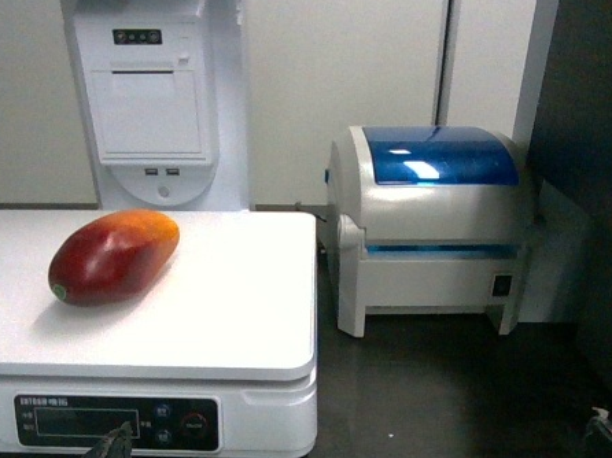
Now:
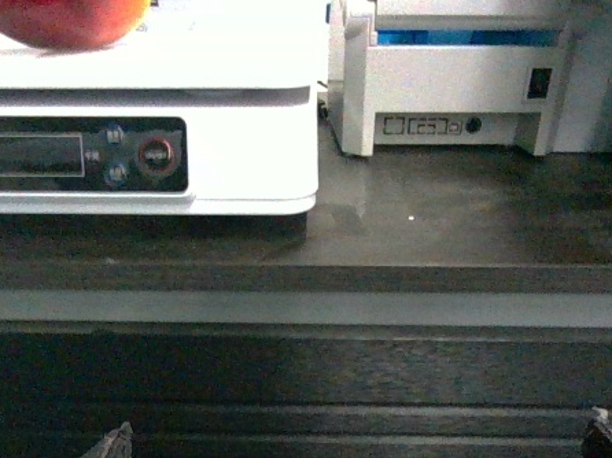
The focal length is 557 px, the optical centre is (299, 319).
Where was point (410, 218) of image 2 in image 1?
[390, 436]
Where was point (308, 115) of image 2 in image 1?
[309, 392]
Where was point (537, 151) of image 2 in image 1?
[502, 331]
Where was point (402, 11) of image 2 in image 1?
[388, 236]
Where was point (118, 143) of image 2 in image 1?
[165, 416]
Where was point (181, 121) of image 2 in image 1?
[214, 401]
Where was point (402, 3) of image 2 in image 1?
[387, 229]
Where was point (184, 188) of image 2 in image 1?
[215, 448]
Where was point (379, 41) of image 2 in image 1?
[368, 254]
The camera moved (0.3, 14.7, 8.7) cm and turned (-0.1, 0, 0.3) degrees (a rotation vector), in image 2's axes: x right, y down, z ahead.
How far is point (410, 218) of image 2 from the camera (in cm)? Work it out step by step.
Match in image 1: (390, 436)
Lens distortion: small
Without the rotation = (390, 436) rotated by (0.1, 0, -0.3) degrees = (391, 435)
Shift in y = 435 - 218 = 217 px
Pixels from centre = 435 - 319 = 116 px
Depth = (focal length * move down - pixels from centre * move ahead) / shift = (557 * 14.7 - 116 * 8.7) / 217 = (8187.9 - 1009.2) / 217 = 7178.7 / 217 = 33.1 cm
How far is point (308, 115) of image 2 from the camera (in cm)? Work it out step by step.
Match in image 1: (309, 392)
Lens distortion: small
Without the rotation = (309, 392) rotated by (0.1, 0, -0.3) degrees = (309, 391)
Shift in y = 391 - 115 = 276 px
Pixels from centre = 391 - 319 = 72 px
Depth = (focal length * move down - pixels from centre * move ahead) / shift = (557 * 14.7 - 72 * 8.7) / 276 = (8187.9 - 626.4) / 276 = 7561.5 / 276 = 27.4 cm
